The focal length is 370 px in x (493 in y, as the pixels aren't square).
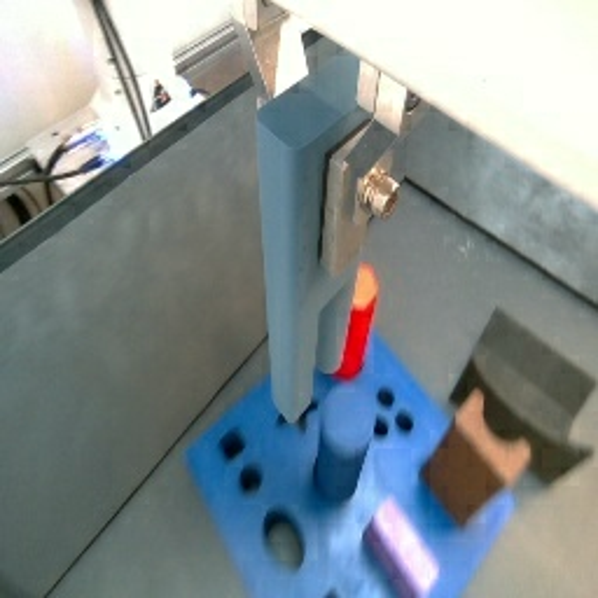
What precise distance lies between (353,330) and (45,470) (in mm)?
309

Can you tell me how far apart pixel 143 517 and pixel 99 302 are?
0.175 meters

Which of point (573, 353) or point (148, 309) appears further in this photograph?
point (573, 353)

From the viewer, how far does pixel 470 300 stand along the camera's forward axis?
20.02 inches

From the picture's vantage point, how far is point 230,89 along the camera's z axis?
45.6 centimetres

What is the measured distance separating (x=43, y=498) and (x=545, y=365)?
55.3 centimetres

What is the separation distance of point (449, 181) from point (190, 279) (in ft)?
1.381

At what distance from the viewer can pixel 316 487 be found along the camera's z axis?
0.347 metres

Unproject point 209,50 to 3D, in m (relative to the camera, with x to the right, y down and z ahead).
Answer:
(-0.208, -0.473, 0.911)

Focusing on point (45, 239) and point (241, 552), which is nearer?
point (241, 552)

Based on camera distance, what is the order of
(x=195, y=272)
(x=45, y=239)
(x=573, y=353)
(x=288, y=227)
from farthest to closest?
(x=573, y=353) → (x=195, y=272) → (x=45, y=239) → (x=288, y=227)

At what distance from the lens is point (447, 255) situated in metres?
0.547

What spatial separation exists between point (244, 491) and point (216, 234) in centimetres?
22.0

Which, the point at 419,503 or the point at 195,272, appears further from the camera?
the point at 195,272

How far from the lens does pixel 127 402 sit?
1.262ft

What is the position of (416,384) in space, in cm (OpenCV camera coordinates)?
(13.5, 6.7, 39.6)

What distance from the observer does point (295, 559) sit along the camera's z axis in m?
0.356

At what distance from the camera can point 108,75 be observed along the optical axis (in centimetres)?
50.6

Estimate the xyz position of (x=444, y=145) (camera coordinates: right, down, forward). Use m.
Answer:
(0.246, -0.187, 0.585)

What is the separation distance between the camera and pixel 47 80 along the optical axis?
0.748 meters

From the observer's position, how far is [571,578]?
0.354 metres

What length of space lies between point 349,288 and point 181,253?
0.891 ft

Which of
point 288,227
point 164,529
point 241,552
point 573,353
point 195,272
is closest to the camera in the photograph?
point 288,227
